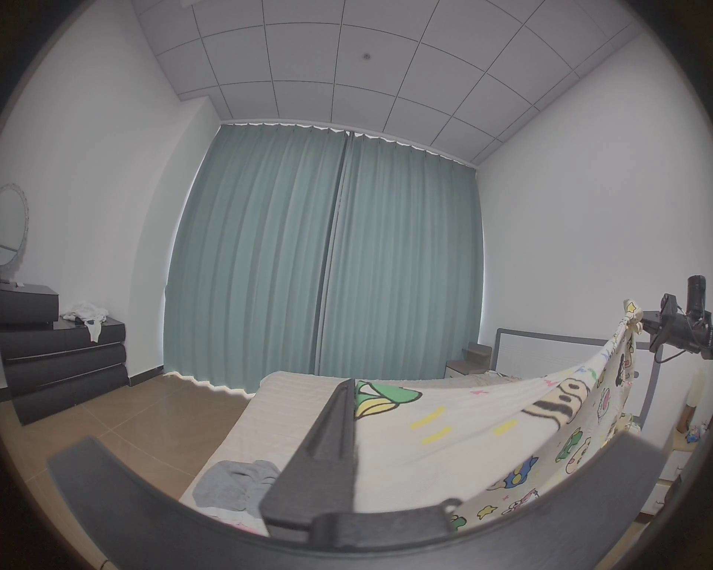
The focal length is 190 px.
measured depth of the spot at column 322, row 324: 164.3 cm
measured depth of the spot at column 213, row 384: 148.7 cm
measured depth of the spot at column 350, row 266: 173.5 cm
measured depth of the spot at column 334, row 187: 177.6 cm
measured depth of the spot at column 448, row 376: 180.9 cm
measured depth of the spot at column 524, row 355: 124.2 cm
